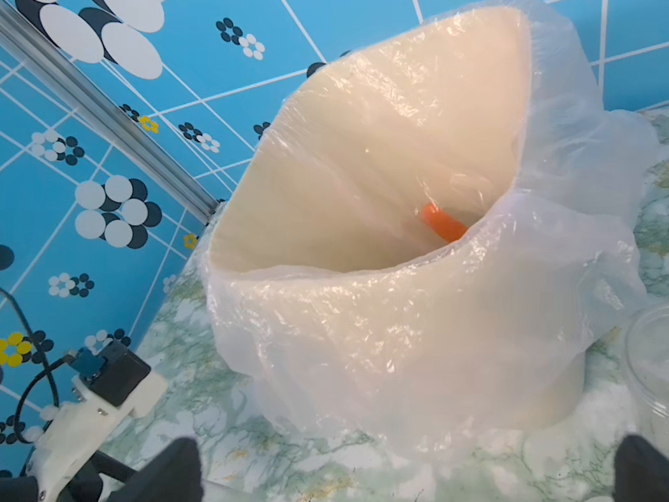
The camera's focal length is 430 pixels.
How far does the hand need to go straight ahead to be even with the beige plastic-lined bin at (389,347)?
0.085 m
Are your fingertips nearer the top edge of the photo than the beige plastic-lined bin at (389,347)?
no
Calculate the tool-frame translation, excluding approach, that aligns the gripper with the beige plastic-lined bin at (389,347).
left: 0.004 m and down: 0.046 m
